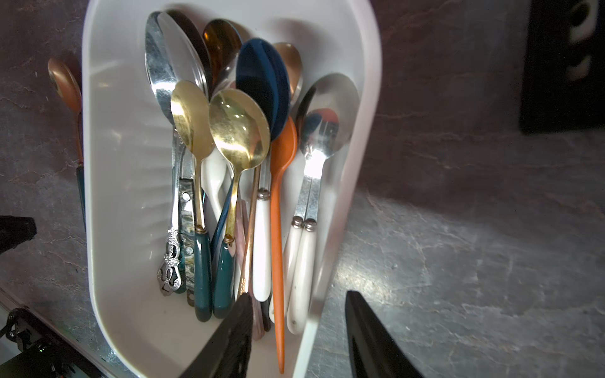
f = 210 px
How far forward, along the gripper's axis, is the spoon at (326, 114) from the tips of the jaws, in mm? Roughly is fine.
78 mm.
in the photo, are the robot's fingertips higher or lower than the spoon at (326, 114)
Lower.
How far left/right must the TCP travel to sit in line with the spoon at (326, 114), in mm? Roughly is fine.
Right: 16 mm.
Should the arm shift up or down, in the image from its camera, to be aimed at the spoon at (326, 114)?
Up.
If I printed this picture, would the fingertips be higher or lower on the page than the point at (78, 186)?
Lower.
